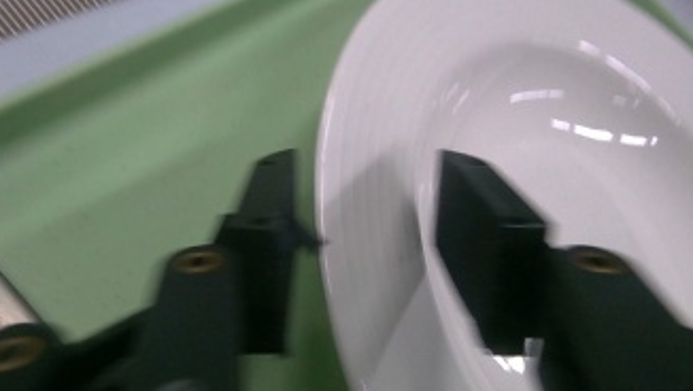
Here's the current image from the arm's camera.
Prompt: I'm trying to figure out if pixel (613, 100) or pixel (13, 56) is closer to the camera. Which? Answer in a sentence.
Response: It looks like pixel (13, 56) is nearer.

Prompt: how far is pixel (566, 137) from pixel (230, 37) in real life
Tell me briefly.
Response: Around 12.0 cm.

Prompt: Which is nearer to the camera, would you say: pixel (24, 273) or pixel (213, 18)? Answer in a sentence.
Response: It's pixel (24, 273).

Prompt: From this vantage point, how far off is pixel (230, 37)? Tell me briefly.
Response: Close to 14.1 cm.

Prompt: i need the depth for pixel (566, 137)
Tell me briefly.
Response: Depth: 16.6 cm.

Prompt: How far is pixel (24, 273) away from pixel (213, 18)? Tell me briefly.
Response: Close to 8.5 cm.

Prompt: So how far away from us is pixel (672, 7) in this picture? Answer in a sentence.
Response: That's 30.3 cm.

